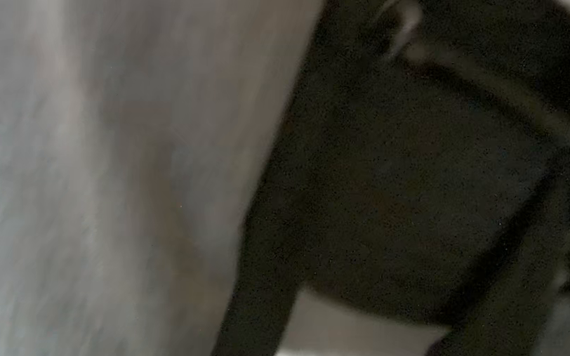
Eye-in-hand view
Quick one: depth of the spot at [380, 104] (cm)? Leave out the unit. 9.4
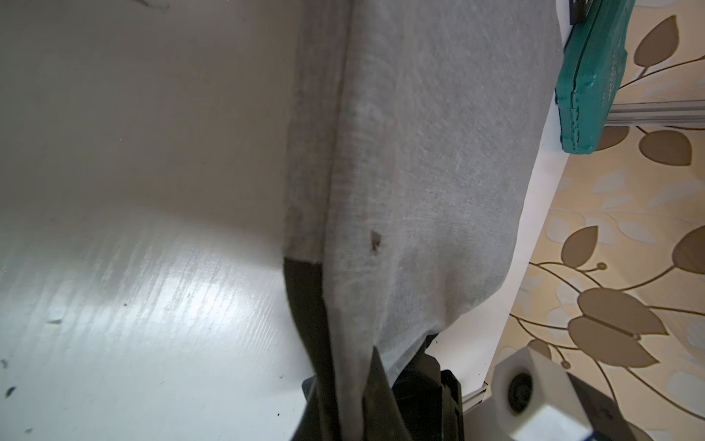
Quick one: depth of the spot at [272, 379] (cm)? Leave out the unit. 17.1
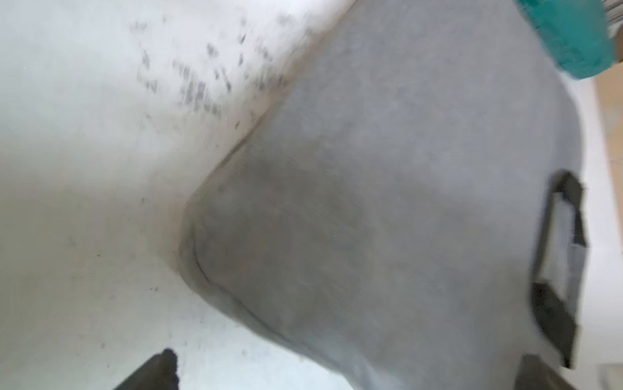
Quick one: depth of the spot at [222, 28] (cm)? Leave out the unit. 19.9
